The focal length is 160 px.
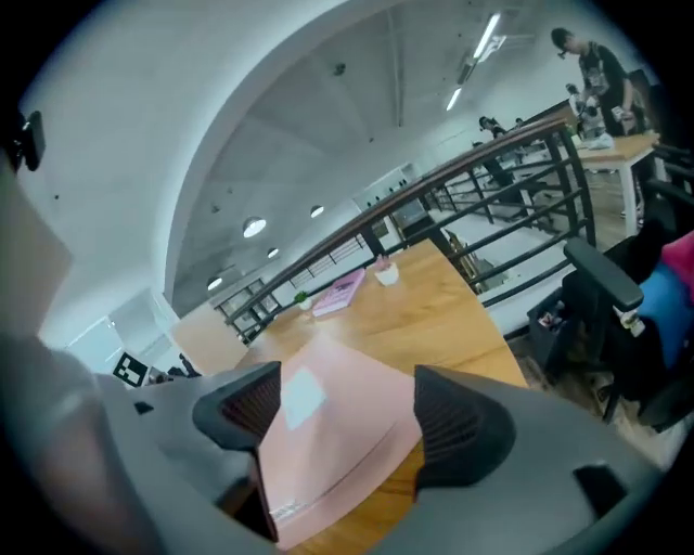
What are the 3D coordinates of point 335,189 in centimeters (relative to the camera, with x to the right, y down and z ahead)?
(-43.9, -382.0, 600.1)

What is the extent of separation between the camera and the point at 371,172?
5.409m

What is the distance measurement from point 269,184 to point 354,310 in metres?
4.981

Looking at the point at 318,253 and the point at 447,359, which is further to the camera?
the point at 318,253

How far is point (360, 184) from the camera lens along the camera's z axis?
579.6 centimetres

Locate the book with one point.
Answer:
(324, 455)

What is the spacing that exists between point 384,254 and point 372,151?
20.098ft

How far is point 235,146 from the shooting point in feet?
6.896

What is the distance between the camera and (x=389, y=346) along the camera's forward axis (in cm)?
26.3

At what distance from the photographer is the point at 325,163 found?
472.2cm

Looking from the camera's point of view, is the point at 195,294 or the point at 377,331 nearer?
the point at 377,331

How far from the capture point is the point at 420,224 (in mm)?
5829

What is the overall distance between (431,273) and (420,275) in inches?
1.23

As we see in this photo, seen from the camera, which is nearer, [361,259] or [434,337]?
[434,337]

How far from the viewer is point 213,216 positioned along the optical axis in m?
3.239

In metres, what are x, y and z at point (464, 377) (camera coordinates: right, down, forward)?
(0.043, 0.034, 0.048)

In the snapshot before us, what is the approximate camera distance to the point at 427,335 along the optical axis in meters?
0.233

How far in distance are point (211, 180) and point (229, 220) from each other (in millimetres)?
1774
